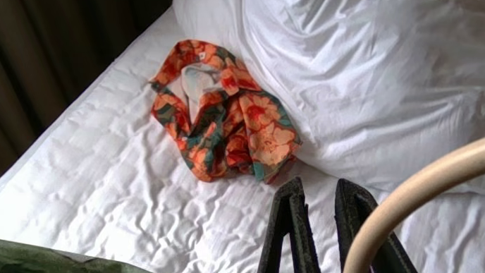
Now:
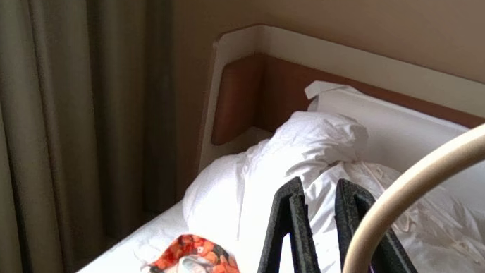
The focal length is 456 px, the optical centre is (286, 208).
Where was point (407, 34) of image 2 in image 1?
out of view
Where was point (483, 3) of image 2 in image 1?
out of view
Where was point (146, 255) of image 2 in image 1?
[145, 72]
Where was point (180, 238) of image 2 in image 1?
[178, 46]
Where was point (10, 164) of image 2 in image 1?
out of view
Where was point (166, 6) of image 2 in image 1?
out of view
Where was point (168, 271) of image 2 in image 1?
[171, 86]
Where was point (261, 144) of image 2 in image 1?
out of view
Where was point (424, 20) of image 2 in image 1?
out of view
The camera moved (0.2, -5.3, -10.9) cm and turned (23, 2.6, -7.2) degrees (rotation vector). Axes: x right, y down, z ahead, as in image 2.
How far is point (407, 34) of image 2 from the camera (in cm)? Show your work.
Same point in image 1: out of view, so can't triangulate
Estimated depth ≈ 156.7 cm
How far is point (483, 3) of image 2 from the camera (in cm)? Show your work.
Same point in image 1: out of view, so can't triangulate
Estimated depth ≈ 144.8 cm
